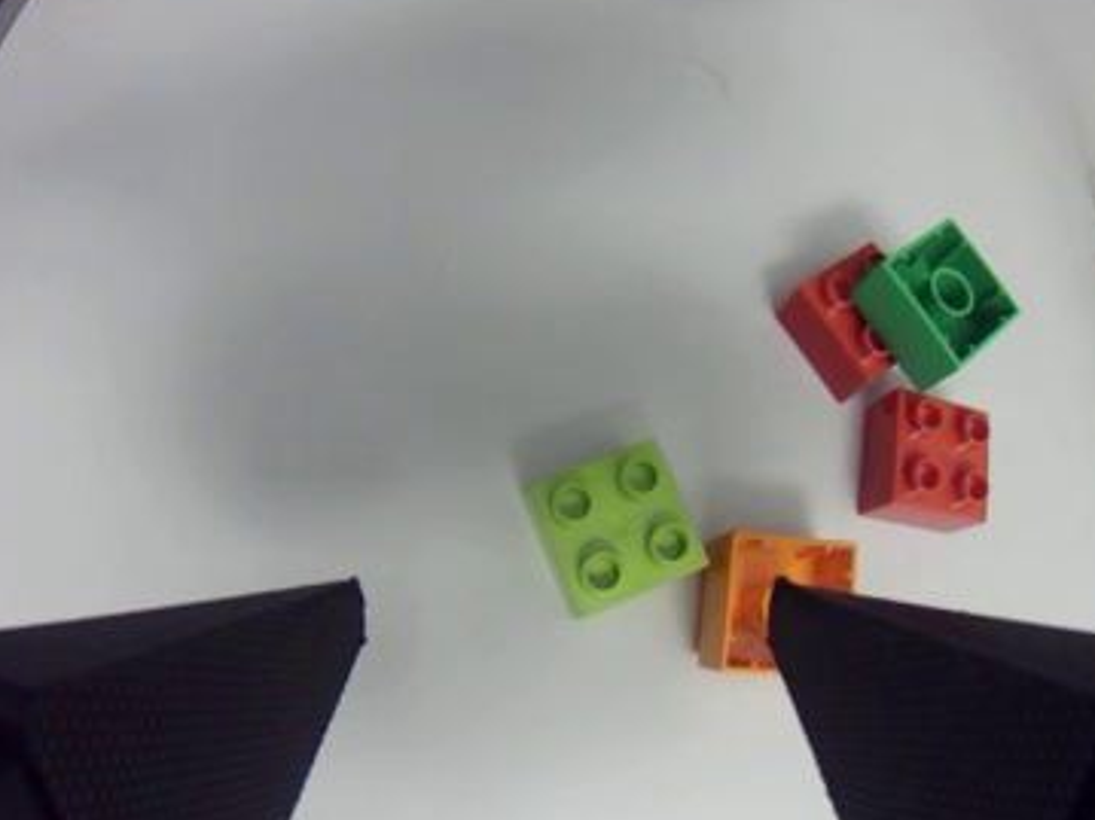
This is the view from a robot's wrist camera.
- the lime brick at (608, 510) width across: 3 centimetres
- sensor-to-orange brick at (757, 556) distance: 15 centimetres
